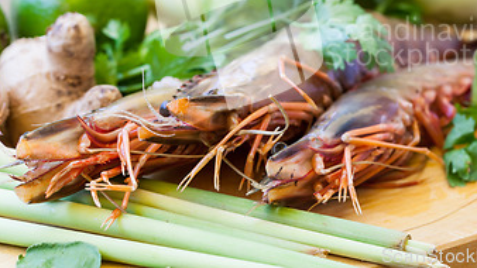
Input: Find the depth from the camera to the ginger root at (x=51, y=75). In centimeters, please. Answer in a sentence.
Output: Looking through the camera, the ginger root at (x=51, y=75) is about 49.6 cm away.
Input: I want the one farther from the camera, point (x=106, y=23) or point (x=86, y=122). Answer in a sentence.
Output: In terms of distance to the camera, between point (x=106, y=23) and point (x=86, y=122) the larger belongs to point (x=106, y=23).
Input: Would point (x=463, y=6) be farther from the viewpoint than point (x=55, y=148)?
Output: Yep.
